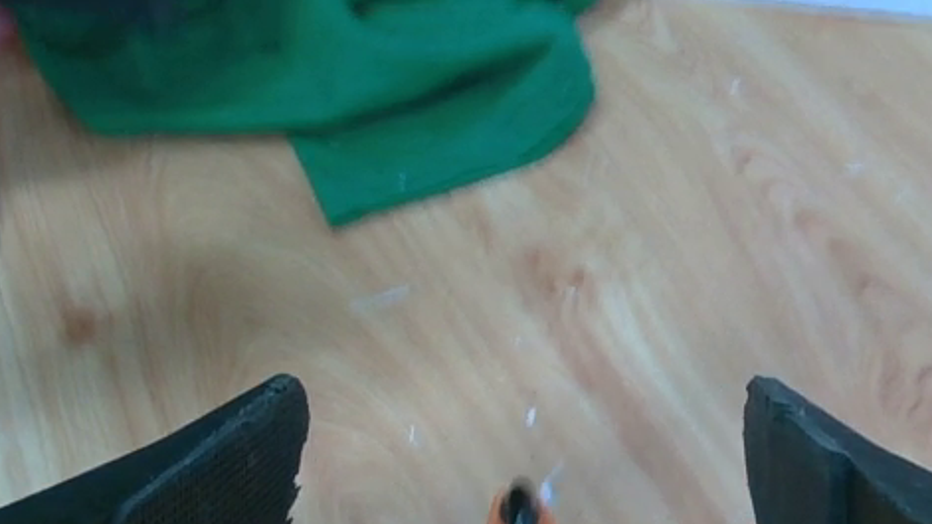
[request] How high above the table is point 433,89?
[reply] 2.2 centimetres
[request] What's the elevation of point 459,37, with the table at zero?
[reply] 3.8 centimetres
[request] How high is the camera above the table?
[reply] 26.8 centimetres
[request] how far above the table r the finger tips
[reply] 13.1 centimetres
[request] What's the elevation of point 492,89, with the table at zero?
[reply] 1.9 centimetres
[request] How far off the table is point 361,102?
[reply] 2.2 centimetres
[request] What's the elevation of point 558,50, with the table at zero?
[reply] 3.1 centimetres
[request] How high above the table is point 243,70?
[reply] 1.7 centimetres
